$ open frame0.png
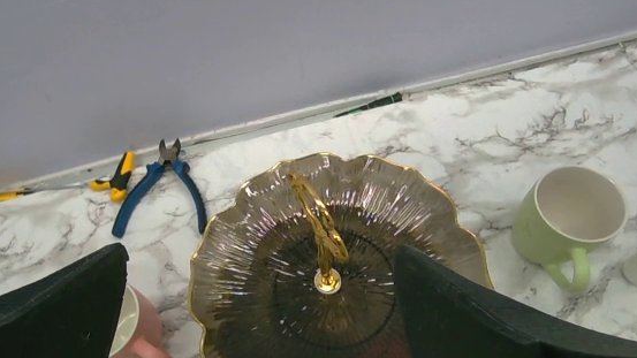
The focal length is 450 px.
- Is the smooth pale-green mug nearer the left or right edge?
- right
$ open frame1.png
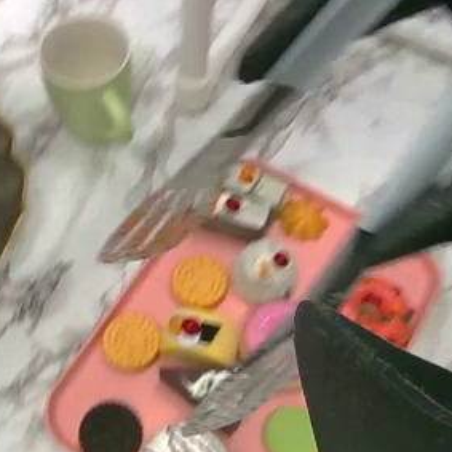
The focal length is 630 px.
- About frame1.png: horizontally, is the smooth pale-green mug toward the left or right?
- left
